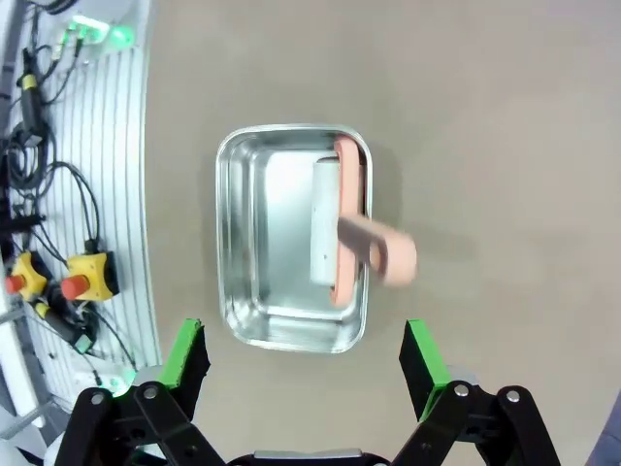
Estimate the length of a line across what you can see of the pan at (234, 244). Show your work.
True span ≈ 18.8 cm
Opposite edges: (294, 124), (294, 350)
Span in pixels = 350 − 124 = 226 px
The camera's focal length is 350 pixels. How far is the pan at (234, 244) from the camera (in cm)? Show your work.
Distance = focal length × true span ÷ span in pixels = 350 × 18.8 ÷ 226 = 29.1 cm
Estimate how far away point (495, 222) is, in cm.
30.0
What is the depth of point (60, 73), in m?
0.513
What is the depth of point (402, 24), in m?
0.285
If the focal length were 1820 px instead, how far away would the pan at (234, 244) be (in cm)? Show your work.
Distance = focal length × true span ÷ span in pixels = 1820 × 18.8 ÷ 226 = 151.4 cm
